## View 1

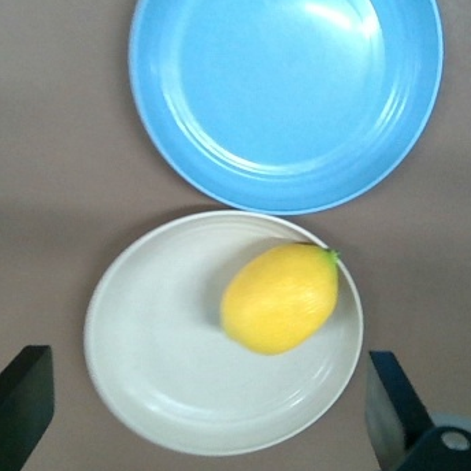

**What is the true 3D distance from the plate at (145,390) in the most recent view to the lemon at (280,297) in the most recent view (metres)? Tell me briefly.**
approx 0.139 metres

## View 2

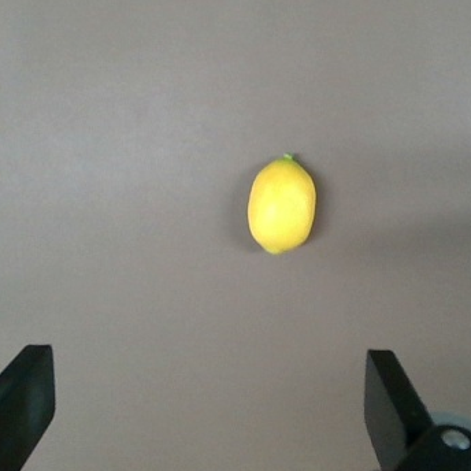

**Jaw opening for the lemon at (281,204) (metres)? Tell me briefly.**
The lemon at (281,204): about 0.064 metres.

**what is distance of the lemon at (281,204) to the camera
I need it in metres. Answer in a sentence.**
It's roughly 0.483 metres from the lens.

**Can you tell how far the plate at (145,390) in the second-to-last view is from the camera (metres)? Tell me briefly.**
Somewhere near 0.390 metres.

